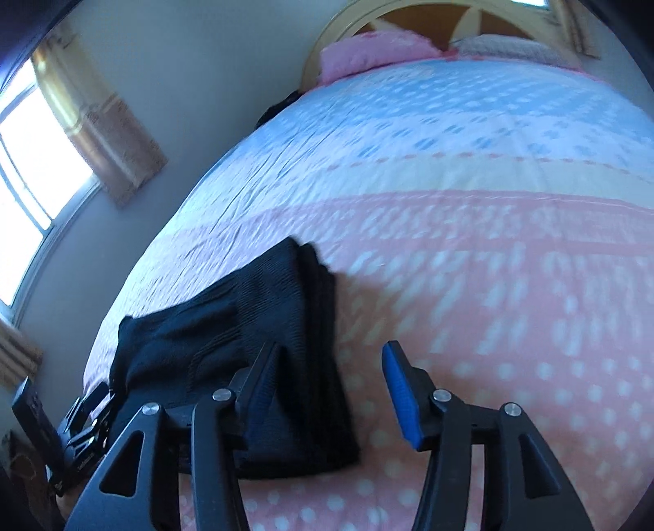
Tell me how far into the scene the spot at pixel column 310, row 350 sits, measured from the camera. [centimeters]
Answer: 12.0 cm.
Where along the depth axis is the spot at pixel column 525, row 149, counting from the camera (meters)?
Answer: 0.174 m.
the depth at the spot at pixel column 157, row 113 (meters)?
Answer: 0.985 m.
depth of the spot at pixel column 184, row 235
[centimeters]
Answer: 37.4 cm.
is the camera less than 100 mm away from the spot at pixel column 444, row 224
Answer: No.
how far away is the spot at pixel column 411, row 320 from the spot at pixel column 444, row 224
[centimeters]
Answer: 7.9 cm.
